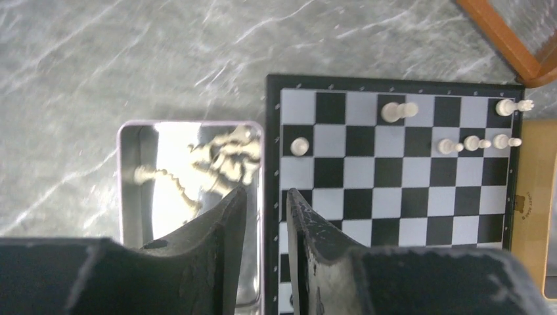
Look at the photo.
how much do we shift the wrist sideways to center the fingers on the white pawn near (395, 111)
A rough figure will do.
right 5 inches
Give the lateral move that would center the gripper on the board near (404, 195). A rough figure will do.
right 5 inches
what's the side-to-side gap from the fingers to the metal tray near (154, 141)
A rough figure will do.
left 4 inches
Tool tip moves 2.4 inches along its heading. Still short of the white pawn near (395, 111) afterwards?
yes
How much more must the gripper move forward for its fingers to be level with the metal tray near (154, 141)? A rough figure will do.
about 4 inches
